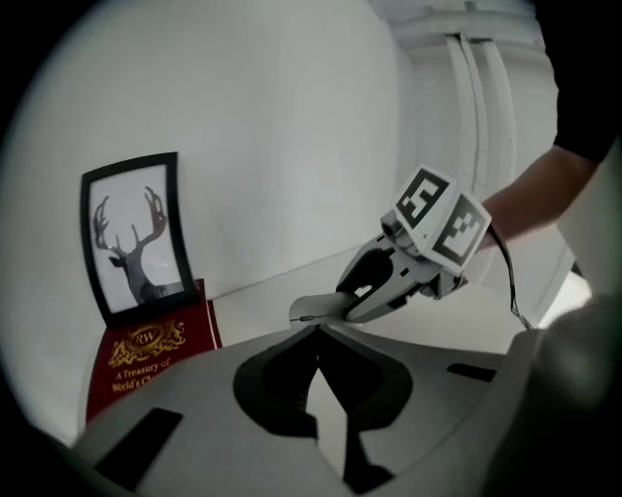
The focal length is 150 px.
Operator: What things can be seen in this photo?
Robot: A framed deer picture, a red book with gold lettering, a pale computer mouse, a second gripper with square markers, a person's arm, and white pipes by the wall.
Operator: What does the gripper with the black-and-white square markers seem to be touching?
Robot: A pale computer mouse
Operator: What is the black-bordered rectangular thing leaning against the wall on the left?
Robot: A framed picture of a deer
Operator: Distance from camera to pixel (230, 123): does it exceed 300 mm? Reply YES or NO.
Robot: NO
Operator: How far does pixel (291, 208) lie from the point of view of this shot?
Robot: Roughly 291 mm.
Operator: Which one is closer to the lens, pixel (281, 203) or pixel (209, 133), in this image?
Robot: Closer: pixel (209, 133)
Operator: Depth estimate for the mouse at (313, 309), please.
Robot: Around 179 mm.
